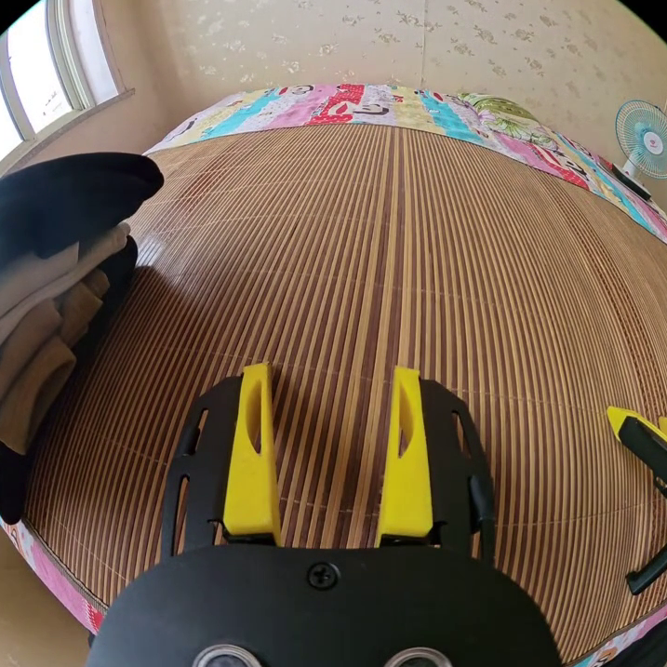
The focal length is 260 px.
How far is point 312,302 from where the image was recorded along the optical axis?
0.646ft

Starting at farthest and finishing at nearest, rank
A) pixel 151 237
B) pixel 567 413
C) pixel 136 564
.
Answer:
pixel 151 237, pixel 567 413, pixel 136 564

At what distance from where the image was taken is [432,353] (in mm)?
169

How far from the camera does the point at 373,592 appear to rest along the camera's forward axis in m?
0.035

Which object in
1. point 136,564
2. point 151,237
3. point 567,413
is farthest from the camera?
point 151,237

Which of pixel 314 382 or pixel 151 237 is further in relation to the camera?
pixel 151 237

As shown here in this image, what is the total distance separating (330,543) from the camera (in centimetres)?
10.7

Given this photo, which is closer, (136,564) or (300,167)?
(136,564)

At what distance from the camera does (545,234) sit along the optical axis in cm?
26.4

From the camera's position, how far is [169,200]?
0.326m

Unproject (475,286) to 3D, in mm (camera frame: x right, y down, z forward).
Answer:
(120, -42, 204)

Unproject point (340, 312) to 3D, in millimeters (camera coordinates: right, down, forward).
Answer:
(5, -16, 191)

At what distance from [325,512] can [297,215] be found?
26.5cm

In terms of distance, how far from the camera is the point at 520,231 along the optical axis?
26.0 cm

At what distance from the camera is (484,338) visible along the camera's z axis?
0.176 metres

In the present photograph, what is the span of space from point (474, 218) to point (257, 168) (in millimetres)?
306

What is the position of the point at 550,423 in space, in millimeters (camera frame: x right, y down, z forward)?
(151, 57, 137)

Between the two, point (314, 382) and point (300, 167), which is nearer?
point (314, 382)

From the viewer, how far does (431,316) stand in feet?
0.610

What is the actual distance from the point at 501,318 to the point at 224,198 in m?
0.338

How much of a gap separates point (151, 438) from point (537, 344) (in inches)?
11.68

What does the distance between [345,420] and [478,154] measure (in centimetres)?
56.1

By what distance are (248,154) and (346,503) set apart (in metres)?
0.506
